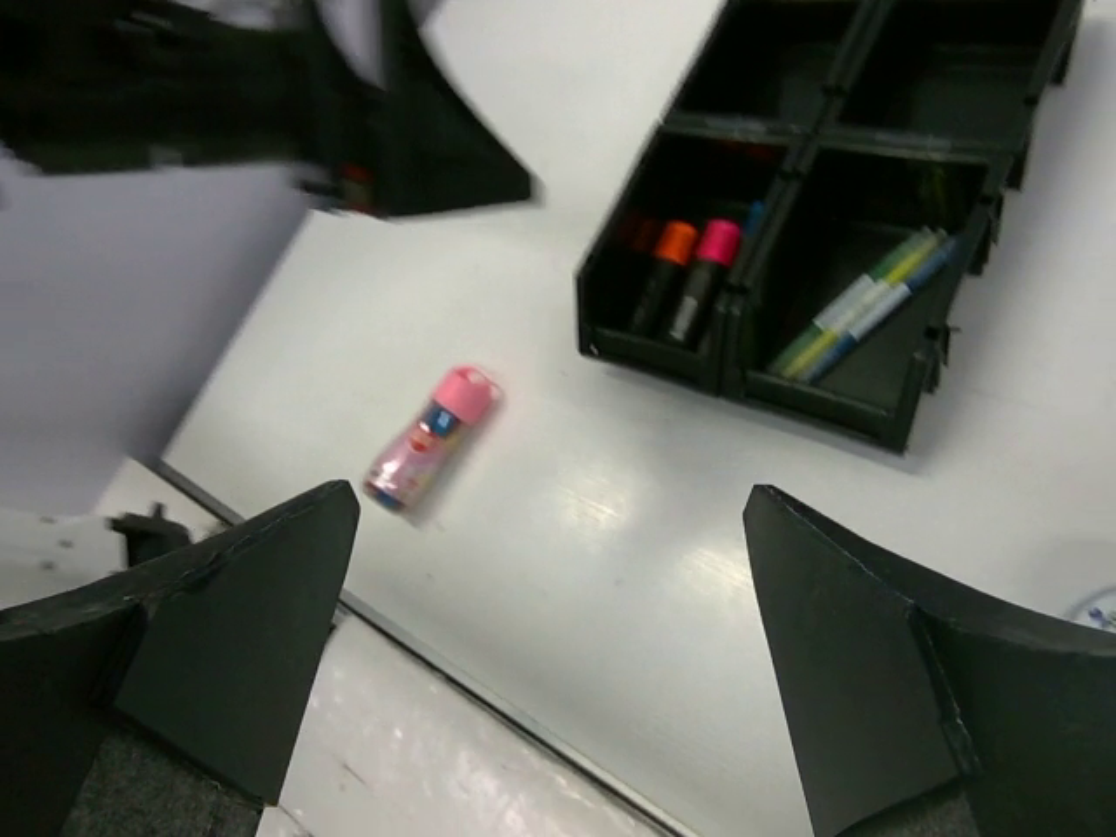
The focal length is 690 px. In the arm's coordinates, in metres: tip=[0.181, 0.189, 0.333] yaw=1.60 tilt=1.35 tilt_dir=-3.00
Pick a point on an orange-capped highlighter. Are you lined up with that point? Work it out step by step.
Orange-capped highlighter: at (680, 236)
Where the gripper would land if lowered vertically: (803, 655)
Offset right in the picture ≈ -0.047 m
Offset up in the picture ≈ 0.313 m
Picture right, in the arm's axes = (cos(yaw), sin(yaw)) = (cos(1.60), sin(1.60)) = (-0.029, 1.000)
Picture up, in the arm's axes = (-sin(yaw), cos(yaw)) = (-1.000, -0.029)
Move = offset right × picture right + offset up × picture up = -0.047 × (-0.029, 1.000) + 0.313 × (-1.000, -0.029) = (-0.312, -0.056) m
New position = tip + move = (0.181, 0.189) + (-0.312, -0.056) = (-0.131, 0.133) m
Length of the move = √((-0.312)² + (-0.056)²) = 0.317 m
Lined up (within 0.02 m)? 0.317 ≥ 0.02, so no
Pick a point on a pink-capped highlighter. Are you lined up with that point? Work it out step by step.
Pink-capped highlighter: at (401, 475)
Where the gripper would land if lowered vertically: (803, 655)
Offset right in the picture ≈ -0.282 m
Offset up in the picture ≈ 0.143 m
Picture right, in the arm's axes = (cos(yaw), sin(yaw)) = (cos(1.60), sin(1.60)) = (-0.029, 1.000)
Picture up, in the arm's axes = (-sin(yaw), cos(yaw)) = (-1.000, -0.029)
Move = offset right × picture right + offset up × picture up = -0.282 × (-0.029, 1.000) + 0.143 × (-1.000, -0.029) = (-0.135, -0.286) m
New position = tip + move = (0.181, 0.189) + (-0.135, -0.286) = (0.046, -0.097) m
Length of the move = √((-0.135)² + (-0.286)²) = 0.316 m
Lined up (within 0.02 m)? 0.316 ≥ 0.02, so no
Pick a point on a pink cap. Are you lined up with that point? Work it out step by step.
Pink cap: at (466, 391)
Where the gripper would land if lowered vertically: (803, 655)
Offset right in the picture ≈ -0.230 m
Offset up in the picture ≈ 0.209 m
Picture right, in the arm's axes = (cos(yaw), sin(yaw)) = (cos(1.60), sin(1.60)) = (-0.029, 1.000)
Picture up, in the arm's axes = (-sin(yaw), cos(yaw)) = (-1.000, -0.029)
Move = offset right × picture right + offset up × picture up = -0.230 × (-0.029, 1.000) + 0.209 × (-1.000, -0.029) = (-0.202, -0.236) m
New position = tip + move = (0.181, 0.189) + (-0.202, -0.236) = (-0.021, -0.047) m
Length of the move = √((-0.202)² + (-0.236)²) = 0.311 m
Lined up (within 0.02 m)? 0.311 ≥ 0.02, so no
